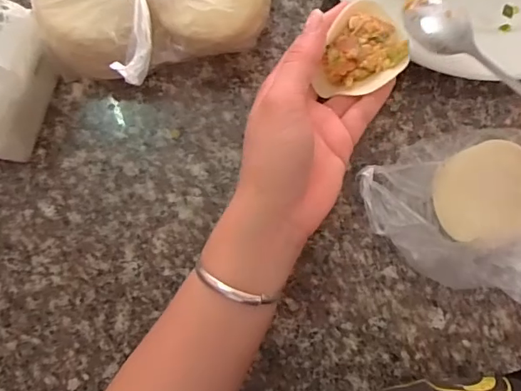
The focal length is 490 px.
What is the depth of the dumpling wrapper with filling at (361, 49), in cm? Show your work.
Edge pixels: (361, 0), (361, 96)
Physical size ≈ 6.2 cm
Size in pixels = 96 - 0 = 96 px
Distance from the camera = focal length * physical size / size in pixels = 490 * 6.2 / 96 = 31.6 cm
